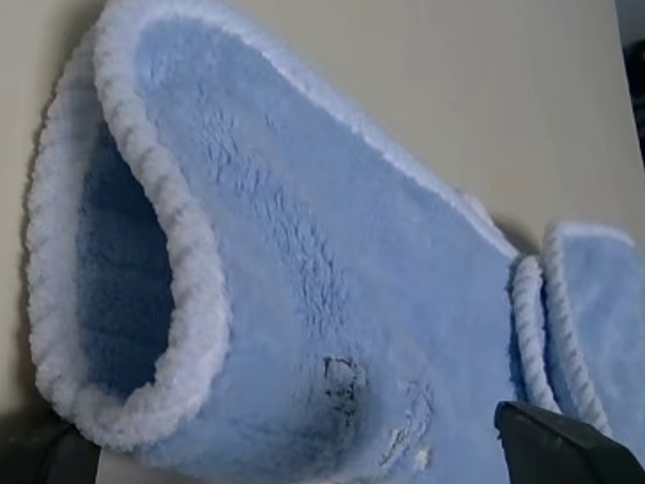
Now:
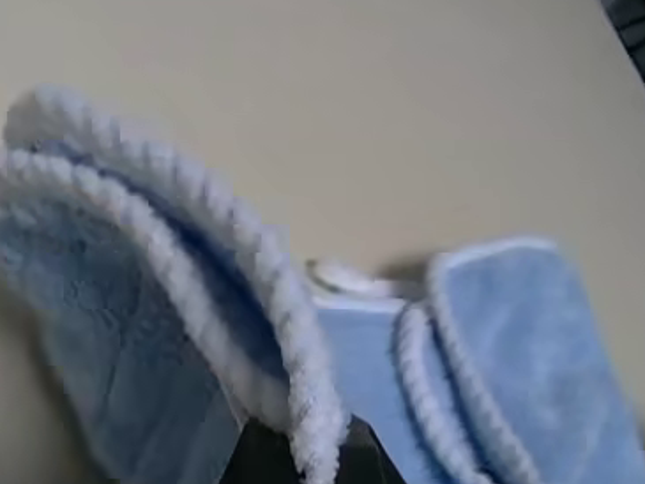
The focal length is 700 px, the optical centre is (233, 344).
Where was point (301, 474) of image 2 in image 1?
on the gripper
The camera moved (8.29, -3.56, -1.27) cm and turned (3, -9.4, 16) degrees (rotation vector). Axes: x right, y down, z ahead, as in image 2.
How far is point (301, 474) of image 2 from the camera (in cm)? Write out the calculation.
Match in image 1: it moves with the camera, so can't triangulate
Depth: about 9.6 cm
